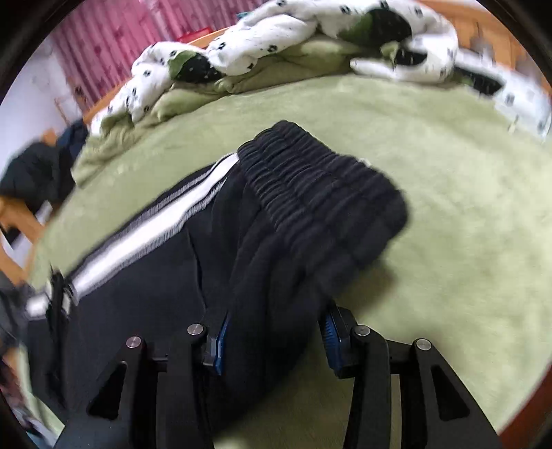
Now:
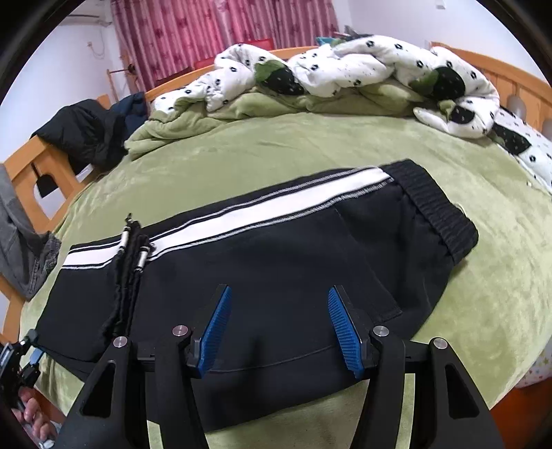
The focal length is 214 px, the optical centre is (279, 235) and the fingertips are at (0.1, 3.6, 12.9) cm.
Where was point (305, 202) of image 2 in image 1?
[159, 227]
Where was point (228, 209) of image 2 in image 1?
[109, 244]
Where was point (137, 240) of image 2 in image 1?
[60, 289]
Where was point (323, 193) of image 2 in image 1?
[178, 211]
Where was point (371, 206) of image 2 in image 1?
[215, 215]
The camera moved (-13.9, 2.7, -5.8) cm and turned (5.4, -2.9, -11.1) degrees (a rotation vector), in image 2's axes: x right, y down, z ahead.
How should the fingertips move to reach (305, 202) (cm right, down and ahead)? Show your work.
Match in image 1: (159, 227)
Lens distortion: too large to triangulate
Estimated depth ≈ 25.3 cm
Right of the camera ≈ 3.2 cm
Down from the camera ≈ -4.0 cm
From the fingertips = (right, down, depth) − fingertips = (3.2, -4.0, 25.3) − (0.1, 3.6, 12.9) = (3.1, -7.6, 12.4) cm
Would the fingertips close on that exact spot? no
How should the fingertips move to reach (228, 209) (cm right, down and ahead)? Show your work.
Match in image 1: (109, 244)
Lens distortion: too large to triangulate
Estimated depth ≈ 27.6 cm
Right of the camera ≈ -6.7 cm
Down from the camera ≈ -3.5 cm
From the fingertips = (right, down, depth) − fingertips = (-6.7, -3.5, 27.6) − (0.1, 3.6, 12.9) = (-6.8, -7.1, 14.7) cm
Would the fingertips close on that exact spot? no
